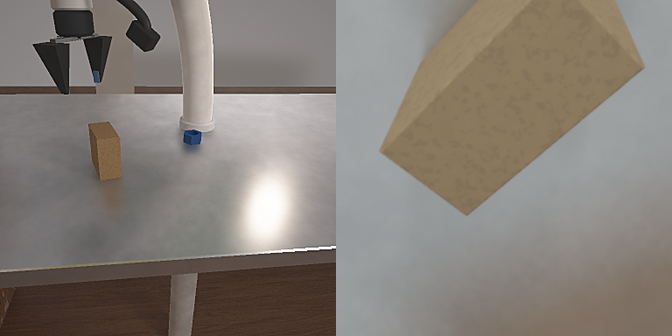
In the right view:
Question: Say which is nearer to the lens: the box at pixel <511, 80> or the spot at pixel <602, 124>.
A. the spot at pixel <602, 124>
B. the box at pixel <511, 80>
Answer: B.

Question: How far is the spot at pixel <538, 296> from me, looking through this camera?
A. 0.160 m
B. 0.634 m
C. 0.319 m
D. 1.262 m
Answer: C.

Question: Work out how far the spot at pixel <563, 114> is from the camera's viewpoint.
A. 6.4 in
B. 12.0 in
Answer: A.

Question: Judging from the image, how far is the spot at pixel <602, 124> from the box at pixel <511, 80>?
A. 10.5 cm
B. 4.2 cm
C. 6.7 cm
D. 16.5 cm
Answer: A.

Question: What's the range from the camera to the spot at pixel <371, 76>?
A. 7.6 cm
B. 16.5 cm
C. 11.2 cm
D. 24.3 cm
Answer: D.

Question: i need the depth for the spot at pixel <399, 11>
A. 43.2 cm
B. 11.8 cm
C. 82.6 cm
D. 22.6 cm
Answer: D.

